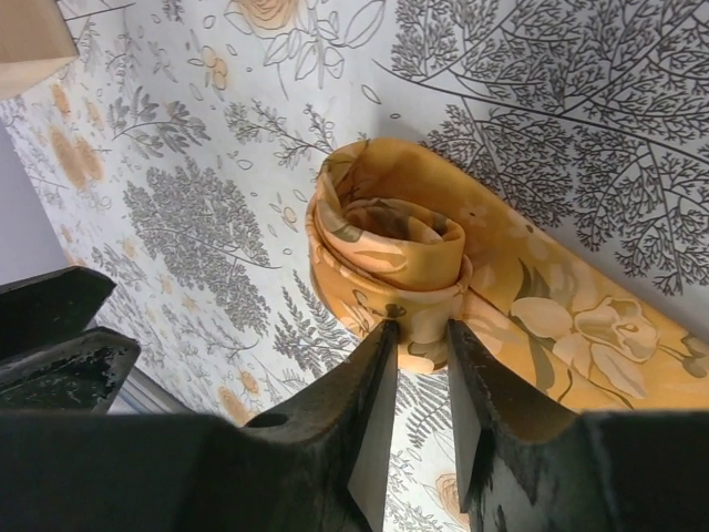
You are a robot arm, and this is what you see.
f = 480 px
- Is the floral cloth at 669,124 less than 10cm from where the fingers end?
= yes
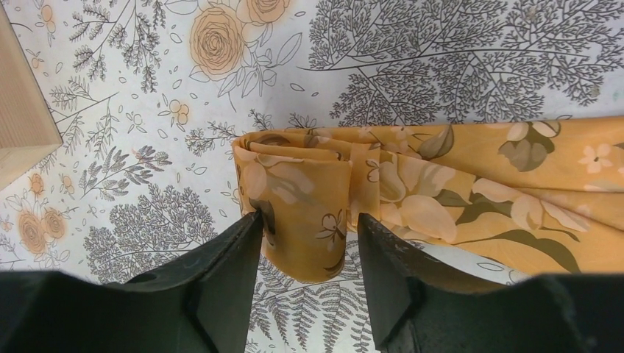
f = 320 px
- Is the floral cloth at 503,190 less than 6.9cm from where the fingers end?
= no
